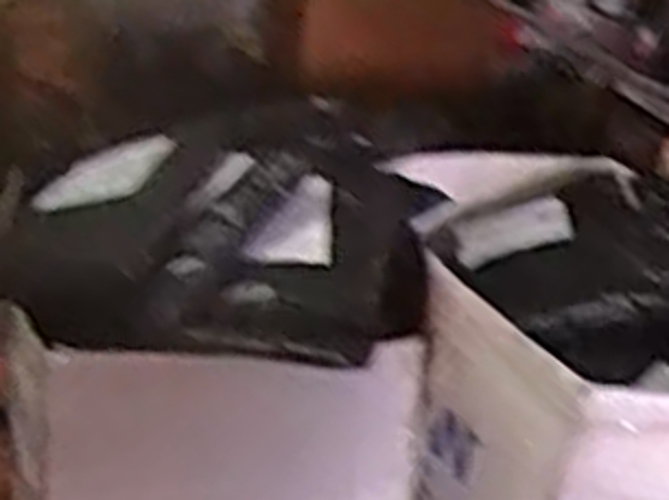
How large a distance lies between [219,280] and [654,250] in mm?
789

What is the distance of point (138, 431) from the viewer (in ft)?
4.962

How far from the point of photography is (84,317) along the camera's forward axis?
1527mm

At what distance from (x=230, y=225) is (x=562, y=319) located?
498 mm

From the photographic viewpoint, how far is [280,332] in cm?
157.4

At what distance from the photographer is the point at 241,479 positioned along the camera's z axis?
1.564m

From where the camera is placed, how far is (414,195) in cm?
187.4

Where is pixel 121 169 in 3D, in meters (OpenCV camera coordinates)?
(-0.247, -0.094, 1.617)

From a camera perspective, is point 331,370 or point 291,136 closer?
point 331,370

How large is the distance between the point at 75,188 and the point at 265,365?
345mm

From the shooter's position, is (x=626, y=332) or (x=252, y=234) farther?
(x=626, y=332)

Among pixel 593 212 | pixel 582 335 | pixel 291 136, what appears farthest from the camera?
pixel 593 212

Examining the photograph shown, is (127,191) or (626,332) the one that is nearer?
(127,191)

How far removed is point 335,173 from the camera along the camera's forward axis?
5.666 ft

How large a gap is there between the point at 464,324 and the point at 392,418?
161mm

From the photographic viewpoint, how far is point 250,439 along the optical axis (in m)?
1.534

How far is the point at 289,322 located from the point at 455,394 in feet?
0.835

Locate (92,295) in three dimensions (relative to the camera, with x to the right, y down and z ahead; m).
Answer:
(-0.263, 0.050, 1.521)

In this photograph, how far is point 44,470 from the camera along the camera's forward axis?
1.503 metres

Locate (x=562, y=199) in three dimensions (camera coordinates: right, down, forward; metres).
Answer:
(0.352, -0.077, 2.149)

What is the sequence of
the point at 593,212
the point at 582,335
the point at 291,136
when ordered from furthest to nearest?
the point at 593,212 > the point at 582,335 > the point at 291,136

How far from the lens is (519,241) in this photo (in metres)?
2.081

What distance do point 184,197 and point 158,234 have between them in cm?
8.3
